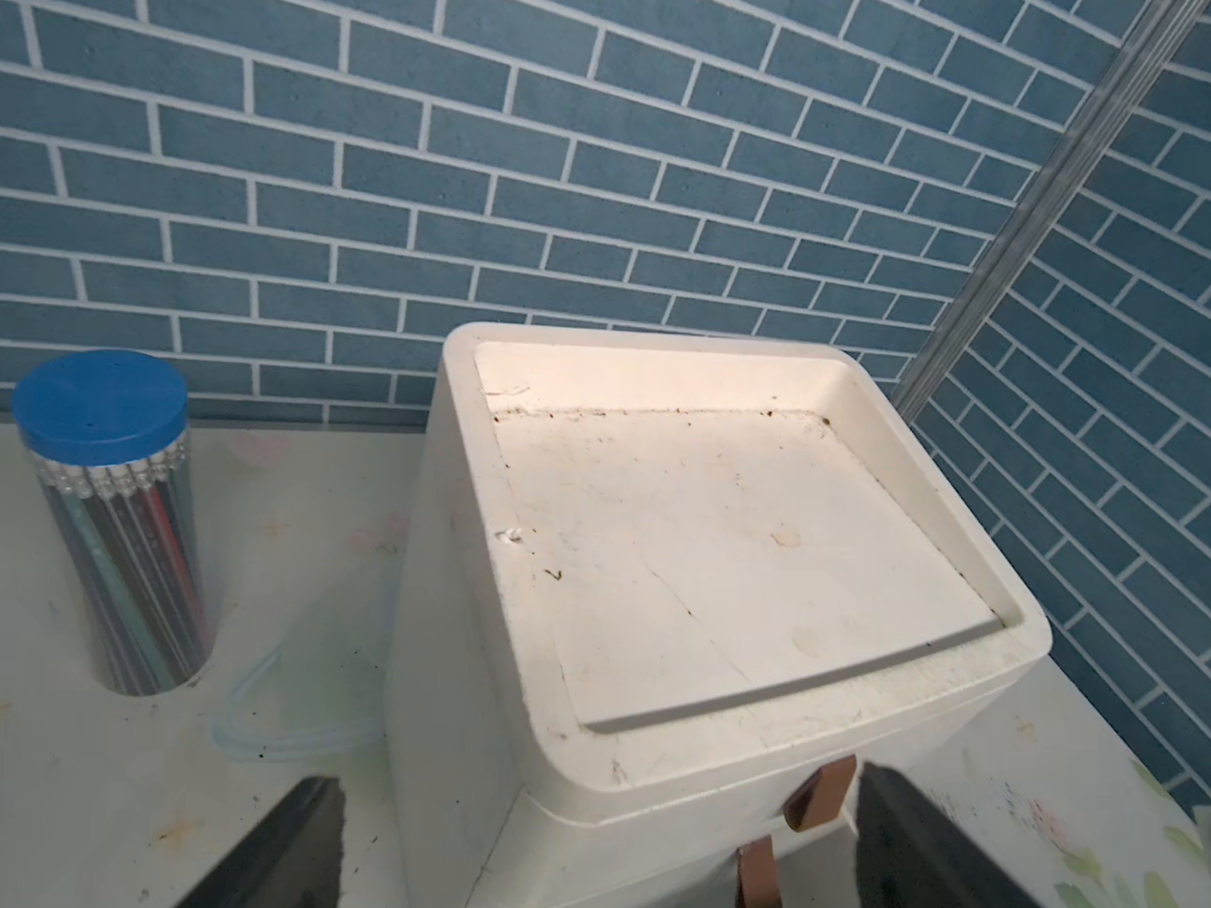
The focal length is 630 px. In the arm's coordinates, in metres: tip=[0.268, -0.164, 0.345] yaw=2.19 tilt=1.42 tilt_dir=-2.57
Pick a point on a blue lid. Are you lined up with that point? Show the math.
Blue lid: at (100, 404)
Spot straight below the gripper: below the image
Offset right in the image ≈ -0.199 m
Offset up in the image ≈ 0.196 m
Image right, in the arm's axes = (cos(yaw), sin(yaw)) = (cos(2.19), sin(2.19)) = (-0.580, 0.814)
Image up, in the arm's axes = (-sin(yaw), cos(yaw)) = (-0.814, -0.580)
Move = offset right × image right + offset up × image up = -0.199 × (-0.580, 0.814) + 0.196 × (-0.814, -0.580) = (-0.044, -0.276) m
Goal = tip + move = (0.268, -0.164) + (-0.044, -0.276) = (0.224, -0.440) m
Distance to move = √((-0.044)² + (-0.276)²) = 0.279 m
Lined up (within 0.02 m)? 0.279 ≥ 0.02, so no
